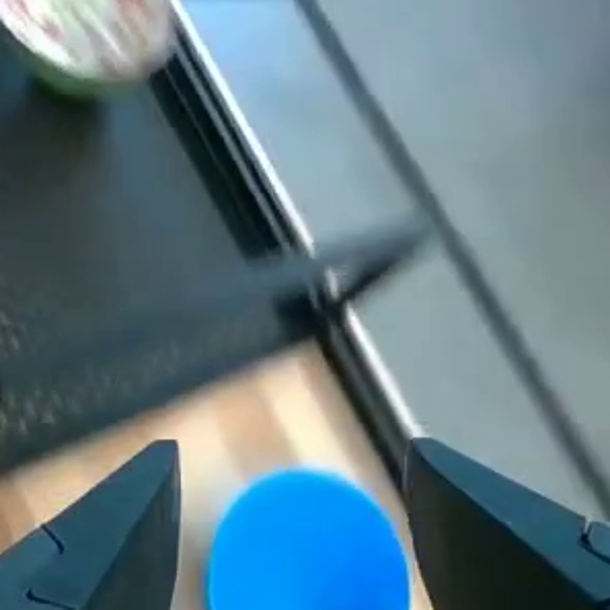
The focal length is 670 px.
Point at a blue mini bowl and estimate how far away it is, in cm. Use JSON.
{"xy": [307, 582], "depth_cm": 39.5}
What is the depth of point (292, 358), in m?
0.453
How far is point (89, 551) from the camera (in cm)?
6.8
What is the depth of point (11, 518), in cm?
35.3
